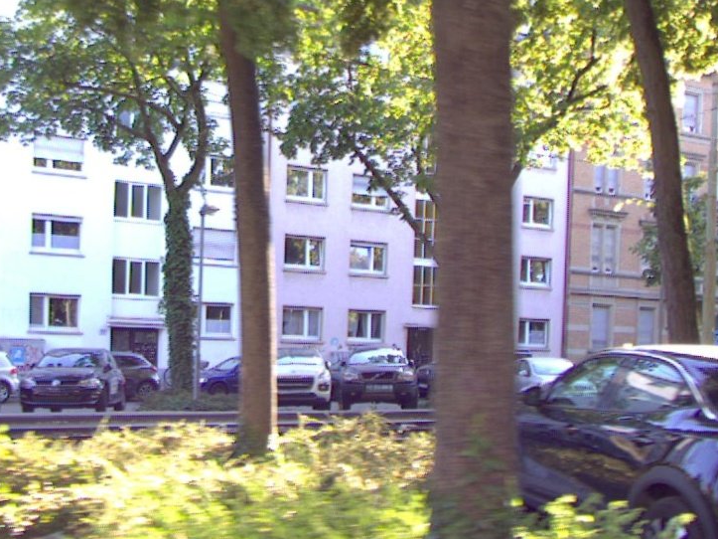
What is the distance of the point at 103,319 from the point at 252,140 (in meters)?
27.4

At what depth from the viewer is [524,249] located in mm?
48187

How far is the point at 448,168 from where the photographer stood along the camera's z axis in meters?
3.50

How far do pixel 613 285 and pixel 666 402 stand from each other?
4610 cm

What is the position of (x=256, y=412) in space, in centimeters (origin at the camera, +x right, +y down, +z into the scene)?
(-93, 123, 877)

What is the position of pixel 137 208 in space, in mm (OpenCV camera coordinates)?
(-8345, -2252, 36390)

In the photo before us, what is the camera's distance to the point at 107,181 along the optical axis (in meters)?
35.4

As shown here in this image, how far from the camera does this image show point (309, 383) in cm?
2246

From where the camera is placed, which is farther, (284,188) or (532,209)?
(532,209)

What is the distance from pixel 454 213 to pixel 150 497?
3.08 metres

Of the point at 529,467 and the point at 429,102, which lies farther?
the point at 529,467

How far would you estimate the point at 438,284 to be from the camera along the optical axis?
11.5 ft

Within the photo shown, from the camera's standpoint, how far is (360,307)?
4257 centimetres

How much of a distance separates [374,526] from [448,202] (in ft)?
5.52

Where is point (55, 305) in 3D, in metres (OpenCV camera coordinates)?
(-12.22, 1.32, 38.17)

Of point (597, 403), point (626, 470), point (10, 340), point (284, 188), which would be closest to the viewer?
point (626, 470)

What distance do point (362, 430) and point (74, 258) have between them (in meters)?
24.9

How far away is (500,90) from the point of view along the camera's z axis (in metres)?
3.55

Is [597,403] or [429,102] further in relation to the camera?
[597,403]

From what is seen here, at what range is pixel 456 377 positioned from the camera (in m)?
3.45

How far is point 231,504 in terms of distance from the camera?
4.64m

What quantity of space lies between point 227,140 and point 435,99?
568cm

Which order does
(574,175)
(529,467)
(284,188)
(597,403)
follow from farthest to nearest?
1. (574,175)
2. (284,188)
3. (529,467)
4. (597,403)
